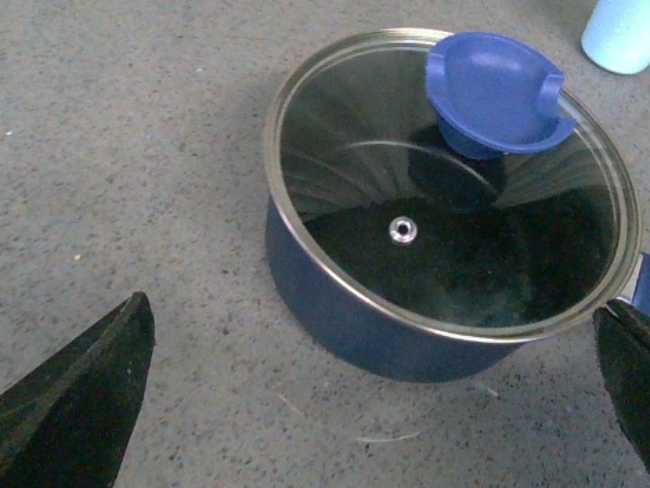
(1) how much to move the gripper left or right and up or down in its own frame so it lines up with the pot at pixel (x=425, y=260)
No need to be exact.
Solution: Shift 51mm right and 113mm down.
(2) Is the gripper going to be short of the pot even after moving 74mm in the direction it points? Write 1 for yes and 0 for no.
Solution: 1
